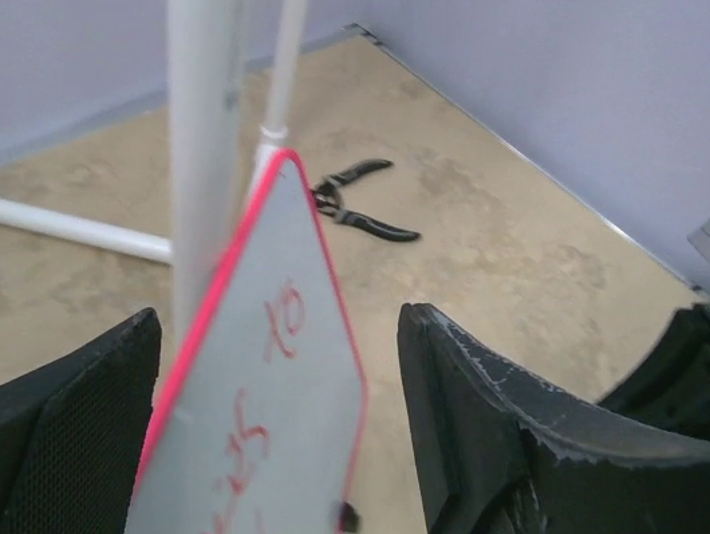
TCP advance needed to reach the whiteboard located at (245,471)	15 millimeters.
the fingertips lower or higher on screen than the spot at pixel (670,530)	Higher.
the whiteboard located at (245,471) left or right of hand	Left.
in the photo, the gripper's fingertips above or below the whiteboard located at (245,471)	Above.
